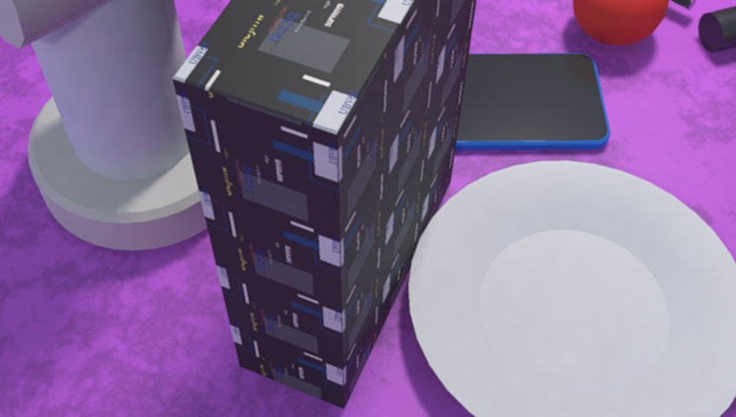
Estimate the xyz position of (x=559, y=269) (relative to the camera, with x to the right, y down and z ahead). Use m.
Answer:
(0.106, 0.034, 0.515)

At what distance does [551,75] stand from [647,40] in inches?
3.23

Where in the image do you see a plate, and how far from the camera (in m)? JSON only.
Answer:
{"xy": [575, 297], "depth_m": 0.505}

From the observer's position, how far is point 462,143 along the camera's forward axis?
0.56 metres

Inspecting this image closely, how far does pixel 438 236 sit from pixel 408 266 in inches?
0.93

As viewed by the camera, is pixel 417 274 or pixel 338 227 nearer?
pixel 338 227

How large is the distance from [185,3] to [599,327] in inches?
13.90

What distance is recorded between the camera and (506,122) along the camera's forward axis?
570 mm

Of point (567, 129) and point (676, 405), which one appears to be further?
point (567, 129)

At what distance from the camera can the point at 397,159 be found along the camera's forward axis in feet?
1.28

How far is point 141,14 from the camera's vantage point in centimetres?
42.5

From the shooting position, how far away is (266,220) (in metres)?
0.35

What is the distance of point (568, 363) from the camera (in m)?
0.48

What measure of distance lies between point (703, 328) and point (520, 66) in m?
0.20

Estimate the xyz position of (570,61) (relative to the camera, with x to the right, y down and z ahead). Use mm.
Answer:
(131, -95, 600)

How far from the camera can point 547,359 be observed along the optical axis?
48.3 cm

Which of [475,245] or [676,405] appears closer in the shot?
[676,405]

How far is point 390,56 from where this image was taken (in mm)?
320
